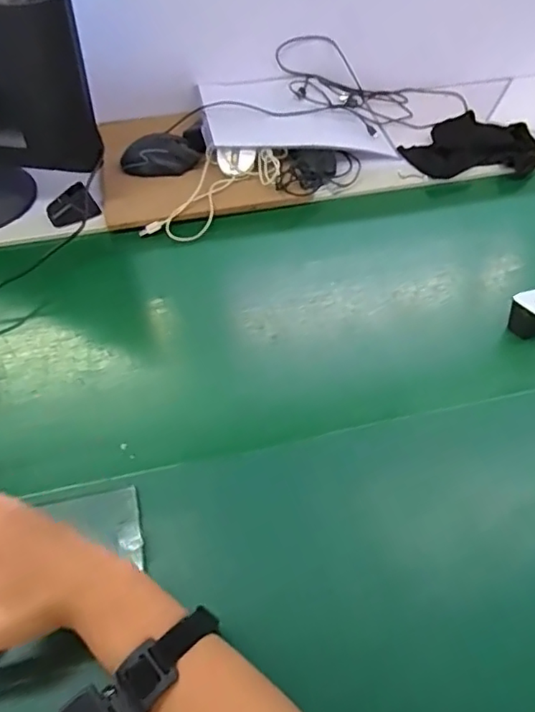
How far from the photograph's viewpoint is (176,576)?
2.144ft

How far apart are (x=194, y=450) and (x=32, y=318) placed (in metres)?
0.26

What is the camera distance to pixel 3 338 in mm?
683

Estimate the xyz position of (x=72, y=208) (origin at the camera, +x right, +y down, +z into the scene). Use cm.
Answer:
(-27.2, -20.6, 80.0)

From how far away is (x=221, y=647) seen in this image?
40.7 cm

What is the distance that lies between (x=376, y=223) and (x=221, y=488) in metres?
0.42

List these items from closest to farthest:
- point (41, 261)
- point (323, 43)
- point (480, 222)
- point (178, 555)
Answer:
point (178, 555) < point (41, 261) < point (480, 222) < point (323, 43)

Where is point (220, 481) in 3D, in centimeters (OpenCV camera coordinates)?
(-5.6, 15.2, 68.0)

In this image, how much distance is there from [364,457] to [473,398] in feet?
0.49

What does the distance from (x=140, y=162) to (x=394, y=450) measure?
56.7 cm

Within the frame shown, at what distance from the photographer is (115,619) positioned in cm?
41.0

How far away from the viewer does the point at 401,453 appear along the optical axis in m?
0.69

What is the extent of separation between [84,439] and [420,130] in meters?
0.74

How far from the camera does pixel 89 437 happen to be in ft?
2.07

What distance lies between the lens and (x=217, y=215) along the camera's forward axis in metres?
0.82

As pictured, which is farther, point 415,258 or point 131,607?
point 415,258

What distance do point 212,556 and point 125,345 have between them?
27.4cm

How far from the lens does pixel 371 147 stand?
0.91m

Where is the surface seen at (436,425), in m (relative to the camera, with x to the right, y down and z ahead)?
(0.206, 0.085, 0.684)

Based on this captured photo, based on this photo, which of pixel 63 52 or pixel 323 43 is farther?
pixel 323 43

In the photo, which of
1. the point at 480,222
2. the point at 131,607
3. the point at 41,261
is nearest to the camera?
the point at 131,607

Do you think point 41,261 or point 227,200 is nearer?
point 41,261

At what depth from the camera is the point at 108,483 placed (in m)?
0.62
